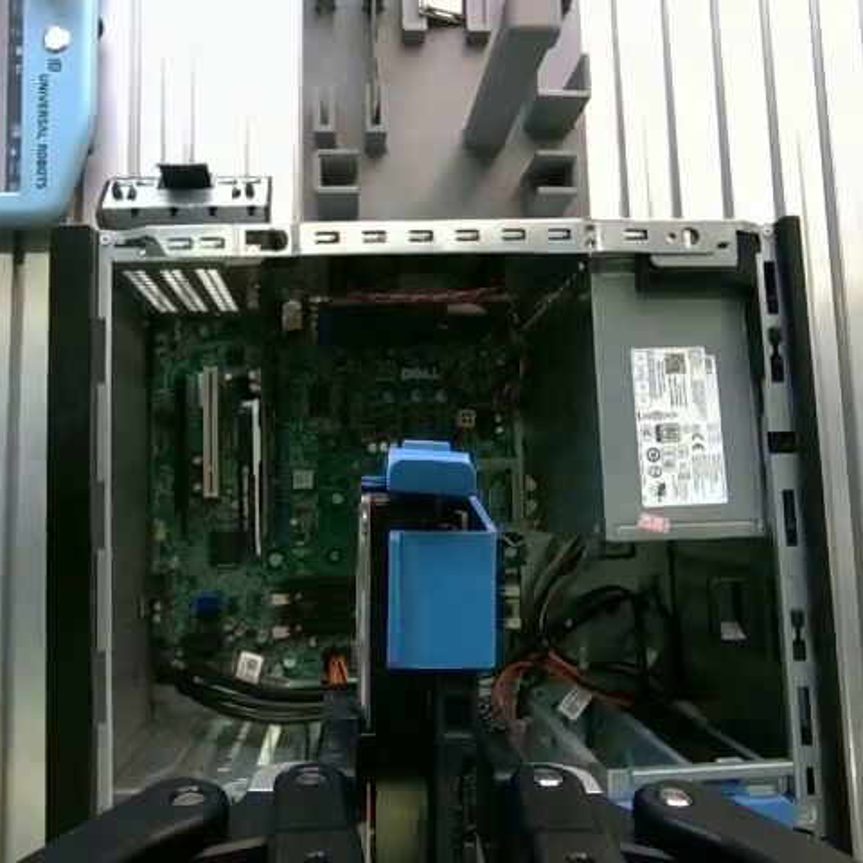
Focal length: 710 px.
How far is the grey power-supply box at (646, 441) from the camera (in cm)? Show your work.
Real span ≈ 13.0 cm
Endpoints: (641, 274), (649, 540)
Span in pixels = √((649 - 641)² + (540 - 274)²) = 266 px
Depth = focal length × real span / span in pixels = 710 × 13.0 / 266 = 34.7 cm
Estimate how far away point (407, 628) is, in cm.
13.0
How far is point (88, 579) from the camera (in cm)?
31.3
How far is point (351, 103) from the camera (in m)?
0.508
